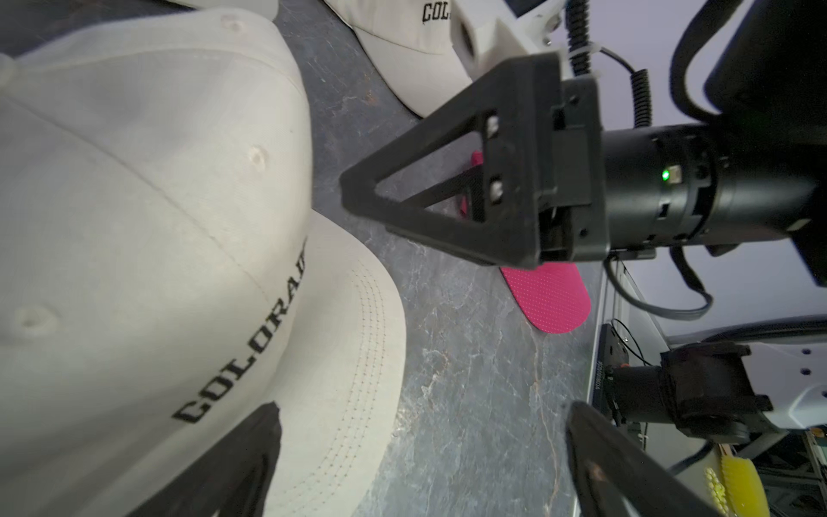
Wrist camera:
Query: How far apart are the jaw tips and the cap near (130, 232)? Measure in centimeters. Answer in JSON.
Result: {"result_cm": 9.7}
